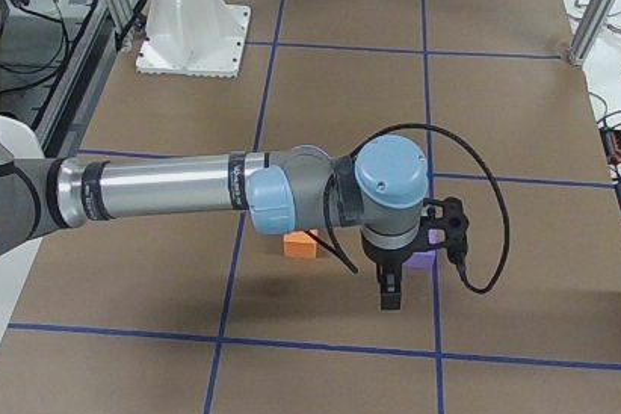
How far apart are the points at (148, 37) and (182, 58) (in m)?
0.130
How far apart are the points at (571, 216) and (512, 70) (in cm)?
44.6
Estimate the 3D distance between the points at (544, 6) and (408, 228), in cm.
119.8
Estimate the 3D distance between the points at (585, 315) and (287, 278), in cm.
56.9
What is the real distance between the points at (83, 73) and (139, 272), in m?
1.748
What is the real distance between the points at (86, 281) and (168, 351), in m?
0.227
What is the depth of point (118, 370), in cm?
98.9
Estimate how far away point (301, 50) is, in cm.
146.3
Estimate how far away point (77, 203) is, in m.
0.716
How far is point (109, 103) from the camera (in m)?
1.354
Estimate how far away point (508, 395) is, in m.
0.965
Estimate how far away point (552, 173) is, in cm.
124.1
